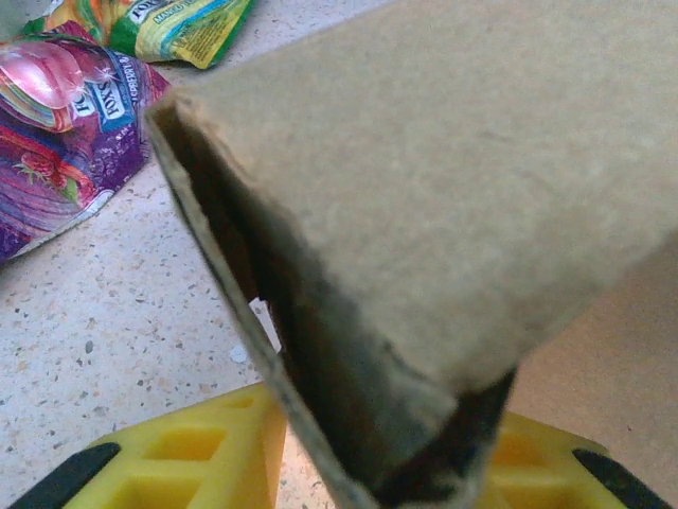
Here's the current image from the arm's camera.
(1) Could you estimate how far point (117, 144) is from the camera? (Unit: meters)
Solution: 0.209m
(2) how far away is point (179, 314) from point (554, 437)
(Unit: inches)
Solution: 6.0in
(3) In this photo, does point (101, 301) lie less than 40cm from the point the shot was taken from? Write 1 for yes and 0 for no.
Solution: 1
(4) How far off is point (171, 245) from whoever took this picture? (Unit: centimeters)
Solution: 19.8cm
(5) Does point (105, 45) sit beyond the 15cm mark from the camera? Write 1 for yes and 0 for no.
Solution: 1
